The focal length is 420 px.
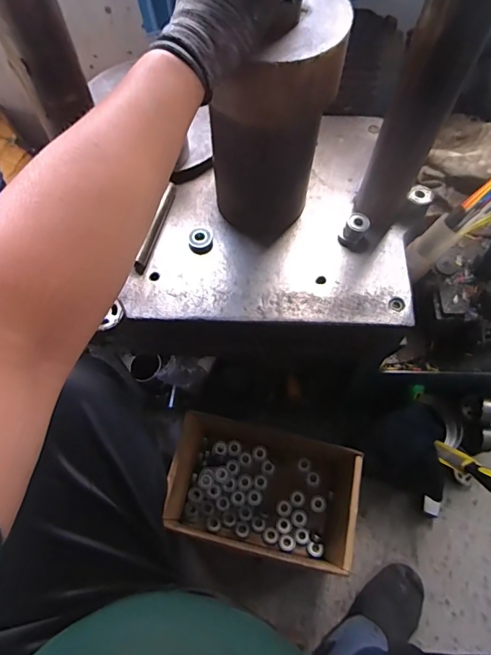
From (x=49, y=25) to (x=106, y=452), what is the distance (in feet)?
1.366

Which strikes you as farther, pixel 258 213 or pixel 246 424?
pixel 246 424

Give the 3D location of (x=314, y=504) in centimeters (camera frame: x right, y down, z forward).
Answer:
(13.1, 33.6, 80.4)

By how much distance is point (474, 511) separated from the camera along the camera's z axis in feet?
2.721

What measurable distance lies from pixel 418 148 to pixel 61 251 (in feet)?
1.372

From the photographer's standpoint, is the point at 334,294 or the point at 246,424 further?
the point at 246,424

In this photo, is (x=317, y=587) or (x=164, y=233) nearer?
(x=164, y=233)

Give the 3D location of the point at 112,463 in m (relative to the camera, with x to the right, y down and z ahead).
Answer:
(-0.145, 0.147, 0.458)

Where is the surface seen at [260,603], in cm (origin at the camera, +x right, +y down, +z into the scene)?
(2.7, 50.0, 76.7)

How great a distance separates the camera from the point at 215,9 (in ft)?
1.038

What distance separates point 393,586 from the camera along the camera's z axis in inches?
29.03

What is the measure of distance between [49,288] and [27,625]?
14.29 inches

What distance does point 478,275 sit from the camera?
0.644 m

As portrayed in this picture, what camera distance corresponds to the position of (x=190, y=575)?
78.7cm

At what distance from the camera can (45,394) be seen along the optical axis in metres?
0.254

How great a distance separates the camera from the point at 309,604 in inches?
30.24

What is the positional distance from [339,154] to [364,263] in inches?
7.73

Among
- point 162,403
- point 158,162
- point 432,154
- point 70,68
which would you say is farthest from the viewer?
point 162,403

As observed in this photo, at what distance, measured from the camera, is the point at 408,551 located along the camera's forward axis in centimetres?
79.9

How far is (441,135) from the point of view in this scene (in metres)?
0.834

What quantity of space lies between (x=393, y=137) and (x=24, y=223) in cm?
41.3

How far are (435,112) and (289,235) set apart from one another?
0.226m

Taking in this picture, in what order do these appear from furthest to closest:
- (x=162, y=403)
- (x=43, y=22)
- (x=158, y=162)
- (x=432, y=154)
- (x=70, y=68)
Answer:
(x=162, y=403)
(x=432, y=154)
(x=70, y=68)
(x=43, y=22)
(x=158, y=162)
